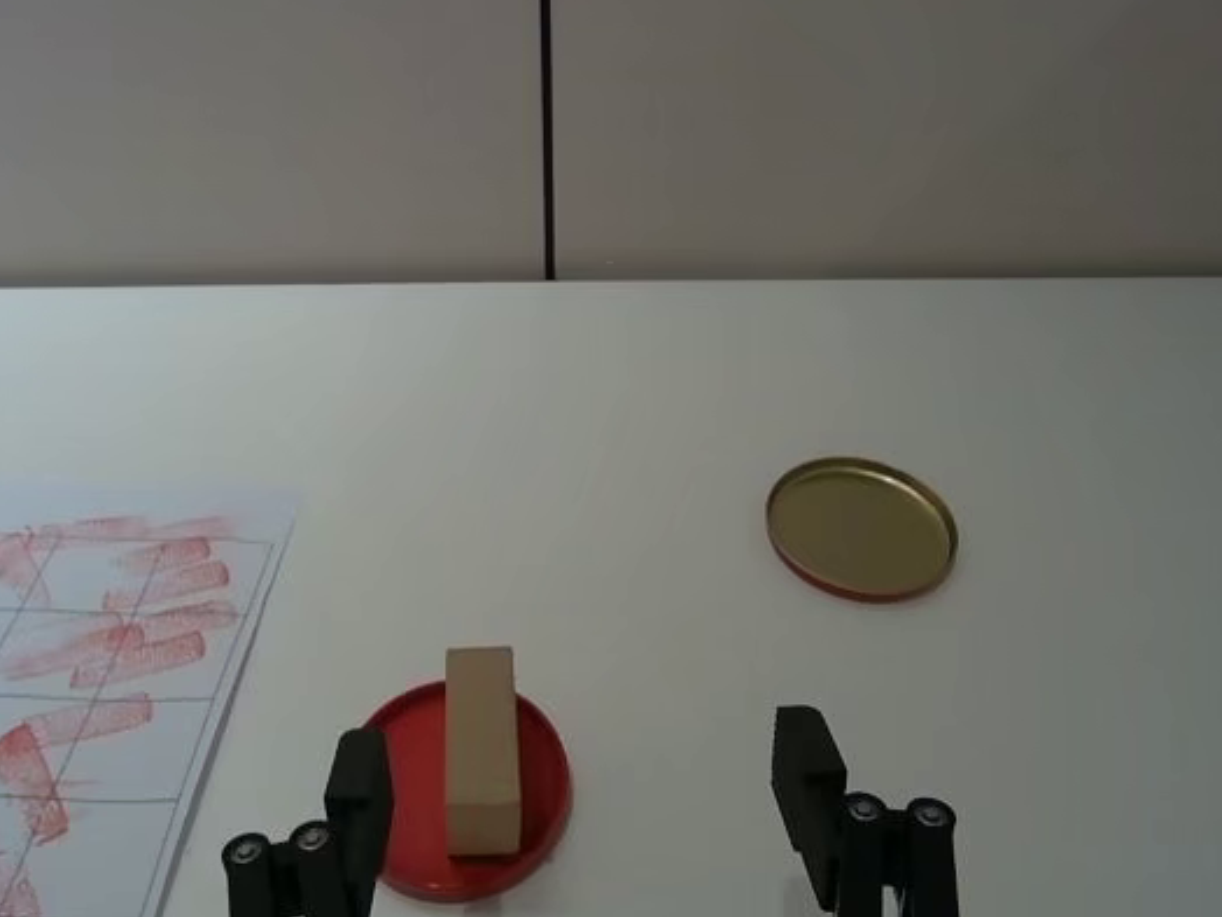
How far is the paper at x=22, y=717 to the stamp at x=483, y=752? around 0.154 meters
How big is the stamp along its longest side? around 0.053 meters
hey which is further back, the paper or the stamp the paper
Determine the physical width of the brass-coloured disc. around 0.068 meters
What gripper opening do I need for the stamp? around 0.018 meters
Give me the range from the camera to the brass-coloured disc. around 0.328 meters
